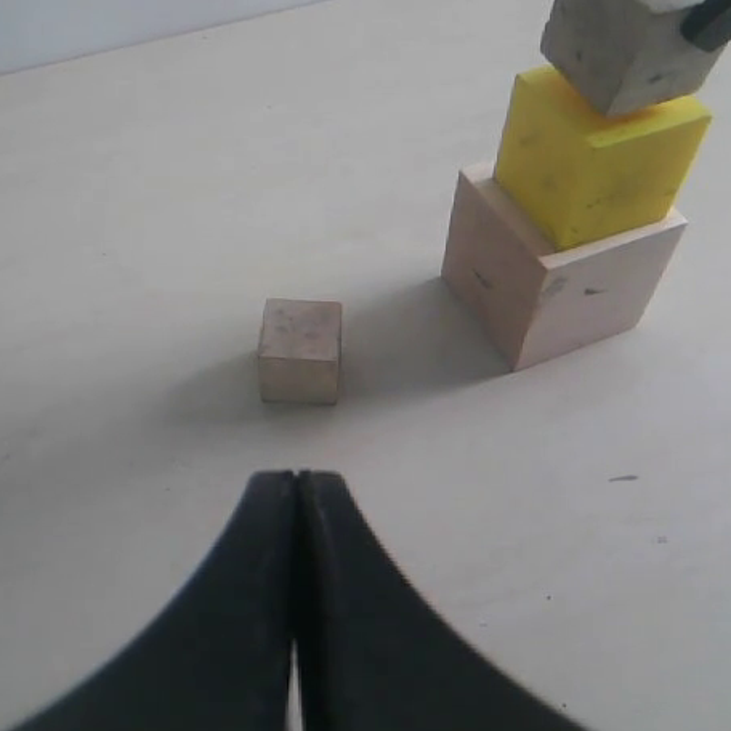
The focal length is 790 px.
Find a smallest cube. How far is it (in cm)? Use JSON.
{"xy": [300, 350], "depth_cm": 38.7}
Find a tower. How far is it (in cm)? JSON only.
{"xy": [563, 284], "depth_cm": 37.7}
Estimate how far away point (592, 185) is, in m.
0.34
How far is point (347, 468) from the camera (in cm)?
38.7
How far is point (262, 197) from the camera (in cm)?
52.2
